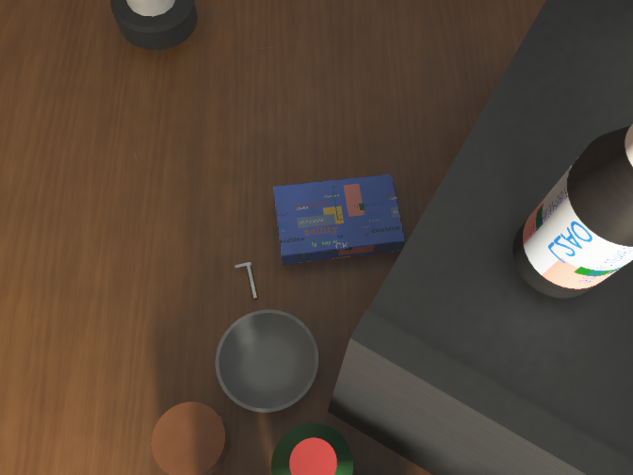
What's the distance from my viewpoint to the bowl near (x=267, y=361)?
~0.541 meters.

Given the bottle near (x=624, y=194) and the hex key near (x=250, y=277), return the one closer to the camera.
The bottle.

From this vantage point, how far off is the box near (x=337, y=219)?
~0.571 meters.

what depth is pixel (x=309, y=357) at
~0.529 meters.

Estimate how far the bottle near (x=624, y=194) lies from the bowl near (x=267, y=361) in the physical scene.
~0.389 meters.

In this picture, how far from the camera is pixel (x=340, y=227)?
~0.568 meters.

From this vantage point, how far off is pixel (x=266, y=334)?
~0.547 meters.

